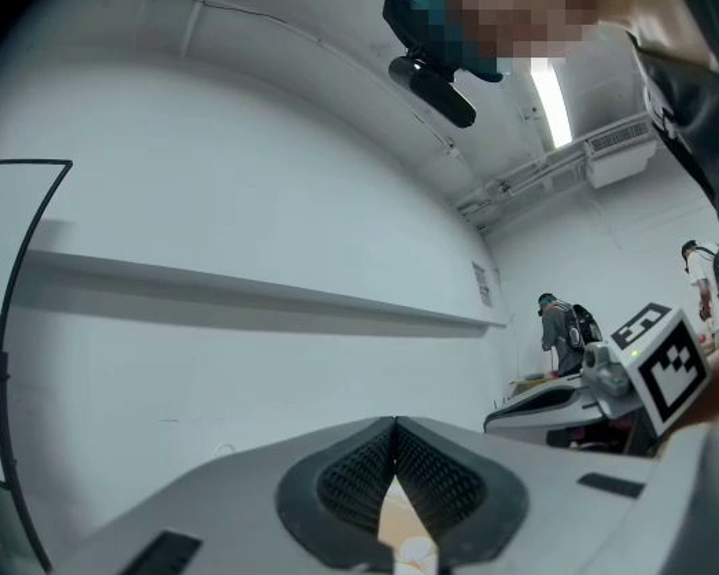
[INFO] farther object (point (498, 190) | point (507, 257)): Point (507, 257)
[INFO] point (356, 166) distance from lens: 1.40 m
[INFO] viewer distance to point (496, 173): 2.05 m
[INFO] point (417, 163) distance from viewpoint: 1.96 m
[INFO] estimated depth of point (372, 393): 0.99 m
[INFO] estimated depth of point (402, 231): 1.43 m
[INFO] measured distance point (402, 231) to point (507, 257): 2.00 m
